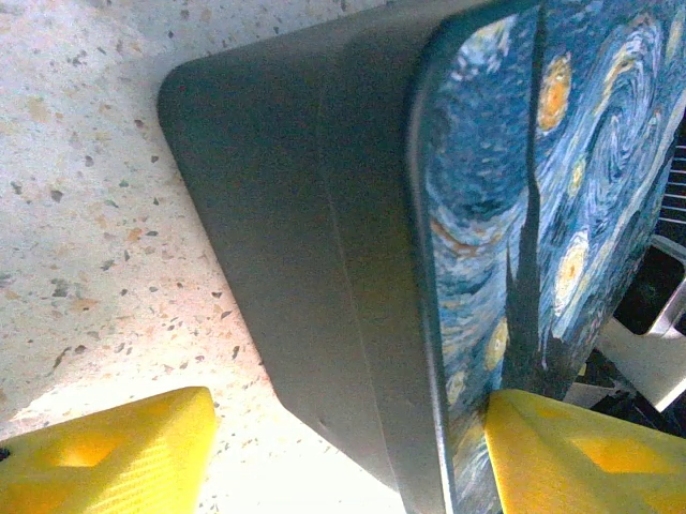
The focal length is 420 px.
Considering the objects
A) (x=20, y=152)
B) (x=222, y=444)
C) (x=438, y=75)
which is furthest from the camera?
(x=222, y=444)

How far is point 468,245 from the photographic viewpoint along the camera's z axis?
0.211 feet

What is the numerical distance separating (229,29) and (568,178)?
8.8 centimetres

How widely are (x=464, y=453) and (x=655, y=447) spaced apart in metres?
0.035

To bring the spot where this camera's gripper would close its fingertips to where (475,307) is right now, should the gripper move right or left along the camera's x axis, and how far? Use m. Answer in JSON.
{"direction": "right", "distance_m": 0.022}

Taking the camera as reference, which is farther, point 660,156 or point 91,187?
point 660,156

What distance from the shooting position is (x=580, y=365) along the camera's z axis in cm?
15.2

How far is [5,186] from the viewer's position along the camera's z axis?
81 mm

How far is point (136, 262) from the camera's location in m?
0.103

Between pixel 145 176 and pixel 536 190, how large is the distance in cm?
8.6

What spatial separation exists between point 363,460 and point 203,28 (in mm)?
118

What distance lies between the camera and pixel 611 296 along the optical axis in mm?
157

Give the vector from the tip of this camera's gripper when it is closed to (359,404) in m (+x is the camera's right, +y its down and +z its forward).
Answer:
(0.003, 0.000, 0.002)

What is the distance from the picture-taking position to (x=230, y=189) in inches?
3.43

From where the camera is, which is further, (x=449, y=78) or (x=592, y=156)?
(x=592, y=156)

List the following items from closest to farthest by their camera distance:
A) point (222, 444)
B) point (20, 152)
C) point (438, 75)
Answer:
point (438, 75), point (20, 152), point (222, 444)

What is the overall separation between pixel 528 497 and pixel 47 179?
111 mm

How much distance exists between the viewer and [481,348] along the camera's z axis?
7.8 cm

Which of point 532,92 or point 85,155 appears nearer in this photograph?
point 532,92

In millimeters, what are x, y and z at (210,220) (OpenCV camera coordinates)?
(-33, -9, 104)

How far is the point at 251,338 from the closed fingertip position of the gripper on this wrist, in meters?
0.052

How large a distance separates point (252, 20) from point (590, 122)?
8.5 centimetres

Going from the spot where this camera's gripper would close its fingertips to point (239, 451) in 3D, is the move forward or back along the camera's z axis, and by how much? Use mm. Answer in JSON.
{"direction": "forward", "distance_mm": 51}

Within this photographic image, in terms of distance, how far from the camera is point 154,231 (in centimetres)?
10.4

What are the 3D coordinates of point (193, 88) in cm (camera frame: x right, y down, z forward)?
(-3.0, -3.4, 8.4)

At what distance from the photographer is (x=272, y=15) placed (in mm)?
111

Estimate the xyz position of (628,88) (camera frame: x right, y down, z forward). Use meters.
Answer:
(0.069, -0.041, 0.100)
